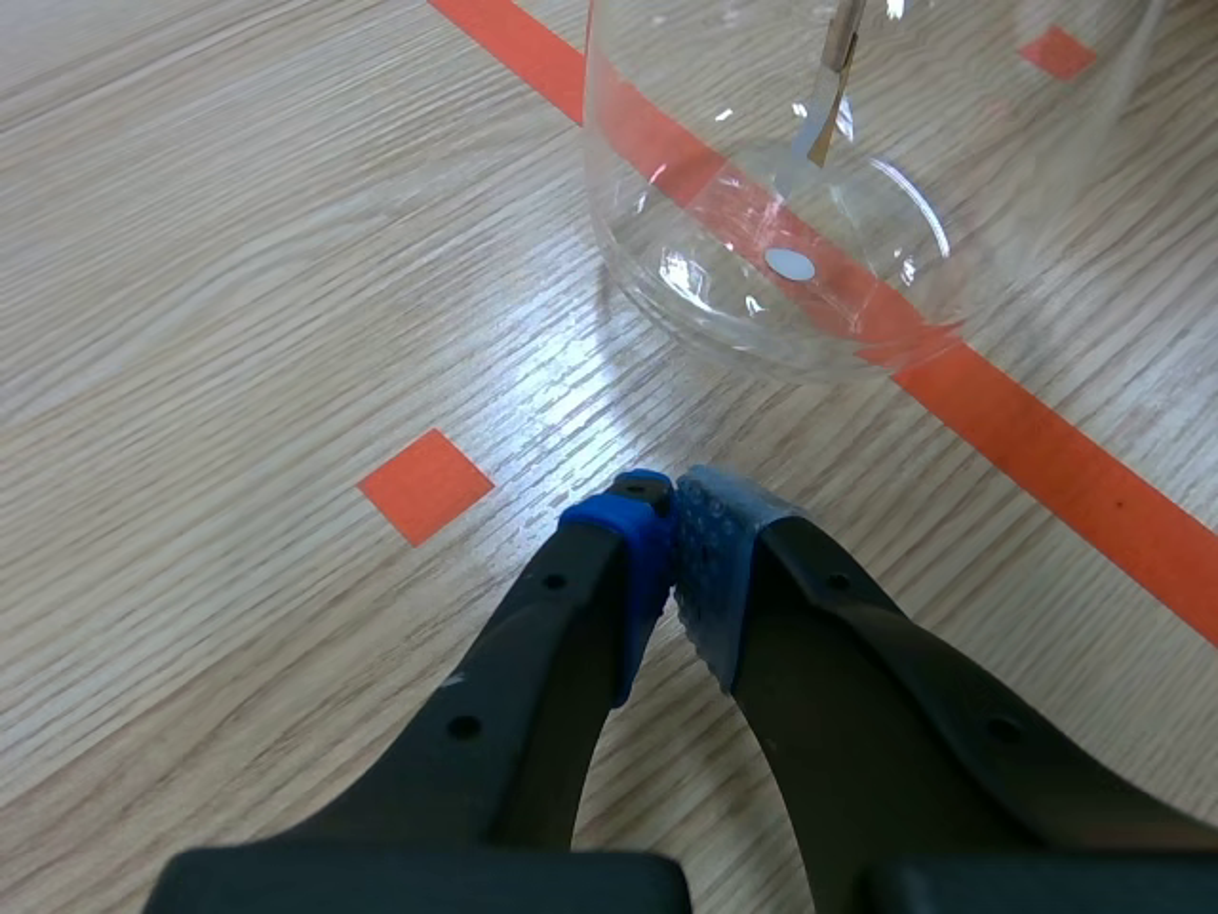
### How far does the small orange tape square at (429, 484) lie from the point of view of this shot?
About 0.151 metres.

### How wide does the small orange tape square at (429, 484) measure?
About 0.020 metres.

